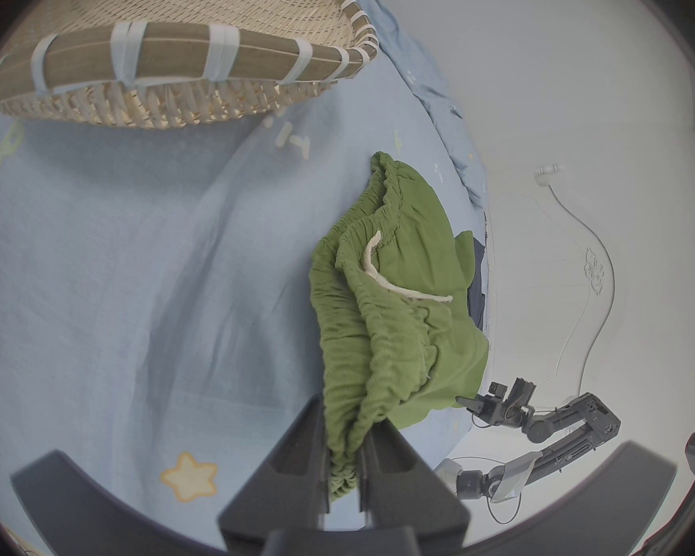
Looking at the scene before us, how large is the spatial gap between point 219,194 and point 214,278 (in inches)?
1.92

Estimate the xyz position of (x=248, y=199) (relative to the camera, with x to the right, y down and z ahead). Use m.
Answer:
(-0.061, -0.049, 0.117)

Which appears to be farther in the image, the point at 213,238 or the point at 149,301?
the point at 213,238

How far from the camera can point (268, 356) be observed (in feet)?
0.396

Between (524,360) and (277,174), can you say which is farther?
(524,360)

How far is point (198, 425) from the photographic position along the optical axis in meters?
0.082

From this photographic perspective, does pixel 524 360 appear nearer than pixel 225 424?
No

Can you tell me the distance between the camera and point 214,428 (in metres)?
0.088

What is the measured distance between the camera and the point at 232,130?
0.107 m

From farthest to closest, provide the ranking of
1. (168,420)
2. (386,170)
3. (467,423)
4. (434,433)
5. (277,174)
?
1. (467,423)
2. (434,433)
3. (386,170)
4. (277,174)
5. (168,420)

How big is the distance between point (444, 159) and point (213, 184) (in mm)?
625

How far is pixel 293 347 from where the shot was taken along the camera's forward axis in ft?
0.442

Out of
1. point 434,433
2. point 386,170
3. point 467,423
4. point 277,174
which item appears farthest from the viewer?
point 467,423

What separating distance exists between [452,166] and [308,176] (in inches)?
26.63

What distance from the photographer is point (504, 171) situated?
110.4cm

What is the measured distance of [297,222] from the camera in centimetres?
14.4

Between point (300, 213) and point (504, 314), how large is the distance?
41.94 inches

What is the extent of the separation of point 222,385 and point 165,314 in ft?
0.164

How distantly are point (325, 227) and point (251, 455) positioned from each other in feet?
0.569

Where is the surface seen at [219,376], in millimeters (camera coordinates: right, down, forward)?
(-71, 55, 97)

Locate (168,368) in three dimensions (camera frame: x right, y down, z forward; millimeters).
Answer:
(-90, 44, 77)

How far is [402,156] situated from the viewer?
298 mm

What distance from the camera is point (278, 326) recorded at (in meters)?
0.128
